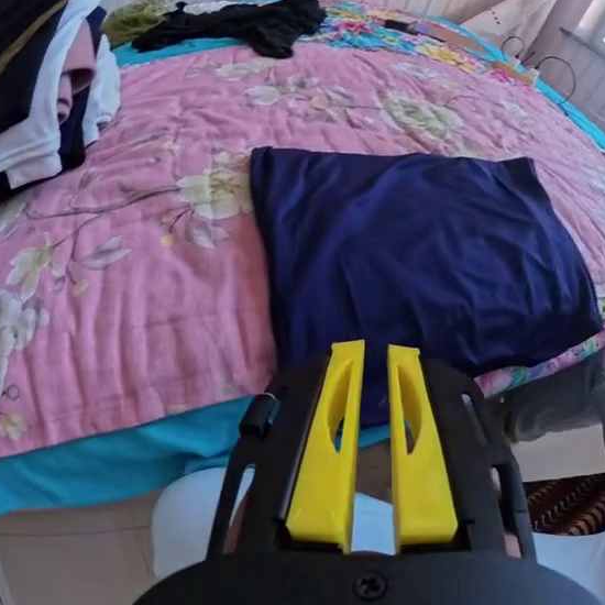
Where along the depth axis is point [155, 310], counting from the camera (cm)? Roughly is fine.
28 cm.
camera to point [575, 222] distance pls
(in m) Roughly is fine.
It's roughly 0.40 m from the lens.
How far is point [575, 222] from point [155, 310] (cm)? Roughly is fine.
They're about 64 cm apart.
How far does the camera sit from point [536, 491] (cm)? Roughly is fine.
Maybe 38 cm.
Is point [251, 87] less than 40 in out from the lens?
yes
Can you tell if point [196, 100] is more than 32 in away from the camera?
no
